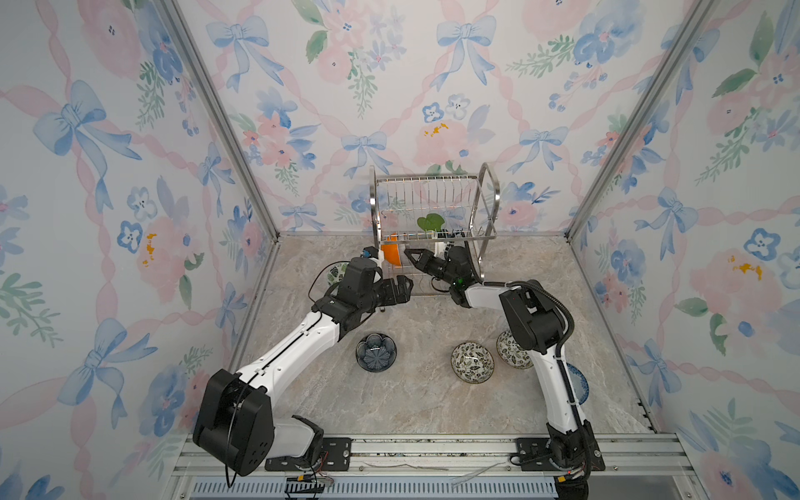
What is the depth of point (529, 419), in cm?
81.0
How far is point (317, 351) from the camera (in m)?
0.536
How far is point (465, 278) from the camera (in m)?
0.881
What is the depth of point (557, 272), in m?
1.116
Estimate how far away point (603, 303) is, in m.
1.081
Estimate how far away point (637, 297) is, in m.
0.920
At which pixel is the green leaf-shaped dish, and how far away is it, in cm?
(431, 222), 87.7 cm
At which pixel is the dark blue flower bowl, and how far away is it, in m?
(376, 352), 0.907 m
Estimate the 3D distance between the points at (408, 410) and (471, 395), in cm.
17.6
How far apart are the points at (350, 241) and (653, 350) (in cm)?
101.8
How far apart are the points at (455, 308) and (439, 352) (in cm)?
16.5
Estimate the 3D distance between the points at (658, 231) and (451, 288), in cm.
58.2
